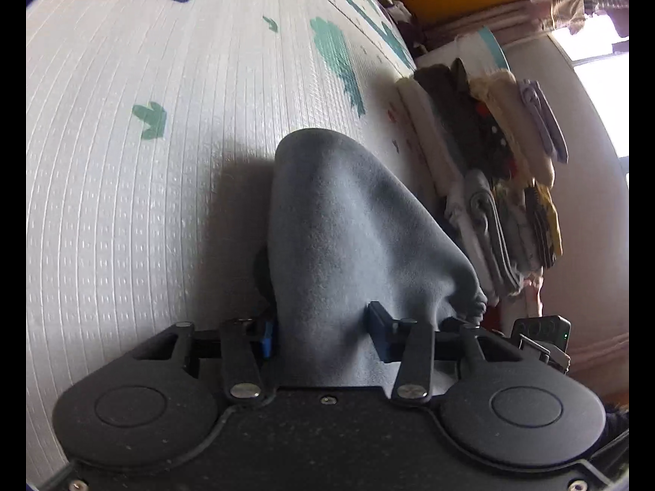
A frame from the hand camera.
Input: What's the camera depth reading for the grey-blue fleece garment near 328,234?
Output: I'd estimate 12.3 cm.
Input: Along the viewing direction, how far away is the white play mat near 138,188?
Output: It's 10.0 cm away.
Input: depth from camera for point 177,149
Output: Close to 11.9 cm.
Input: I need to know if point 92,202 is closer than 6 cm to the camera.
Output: No.
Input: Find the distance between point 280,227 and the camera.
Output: Estimated at 12.1 cm.
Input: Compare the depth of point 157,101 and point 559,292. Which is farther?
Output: Point 559,292, I'd say.
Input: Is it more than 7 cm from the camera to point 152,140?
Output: Yes.
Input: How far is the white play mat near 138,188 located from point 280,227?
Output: Estimated: 6.7 cm.
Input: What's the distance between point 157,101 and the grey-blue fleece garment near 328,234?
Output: About 11.3 cm apart.
